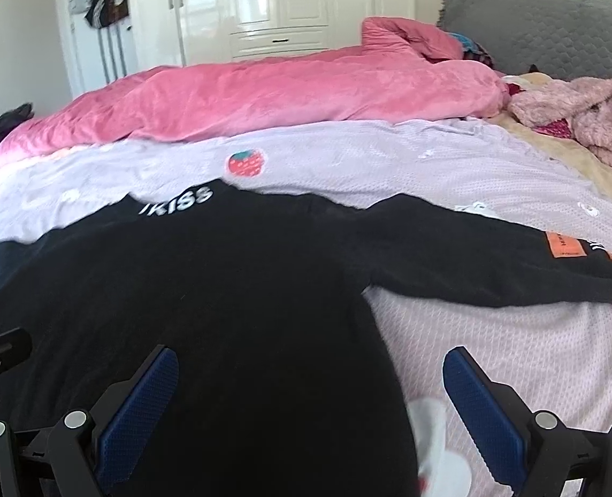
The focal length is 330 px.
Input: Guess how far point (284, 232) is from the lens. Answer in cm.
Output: 32.1 cm
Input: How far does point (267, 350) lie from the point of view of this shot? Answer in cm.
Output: 21.4 cm
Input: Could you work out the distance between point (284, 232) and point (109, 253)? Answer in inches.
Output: 7.5 in
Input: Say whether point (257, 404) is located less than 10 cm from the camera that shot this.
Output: Nope
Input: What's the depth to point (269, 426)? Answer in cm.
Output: 17.0 cm
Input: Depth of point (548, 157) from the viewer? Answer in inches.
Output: 19.1 in
